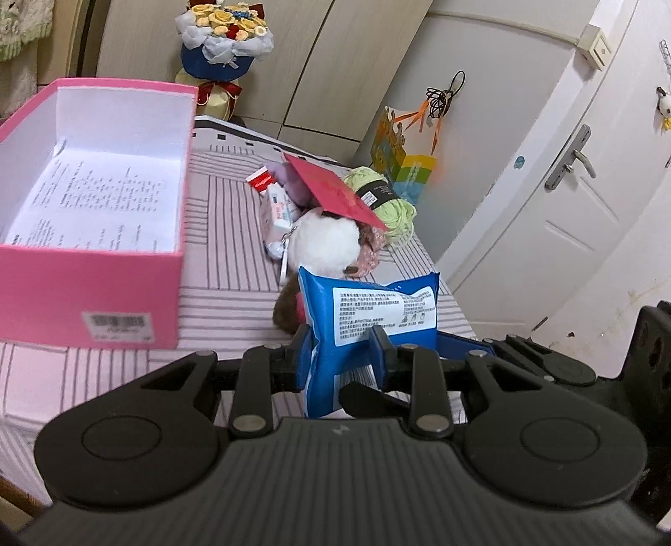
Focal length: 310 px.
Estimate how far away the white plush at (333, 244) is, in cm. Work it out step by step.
Actual span ~ 7.2 cm
Opposite edges: (290, 236), (359, 249)
Apparent span = sqrt((359 - 290)**2 + (249 - 236)**2) = 70 px
Distance = focal length * actual span / apparent span = 310 * 7.2 / 70 = 31.9 cm
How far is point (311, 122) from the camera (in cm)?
109.3
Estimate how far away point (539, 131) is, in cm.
58.5
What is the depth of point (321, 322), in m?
0.144
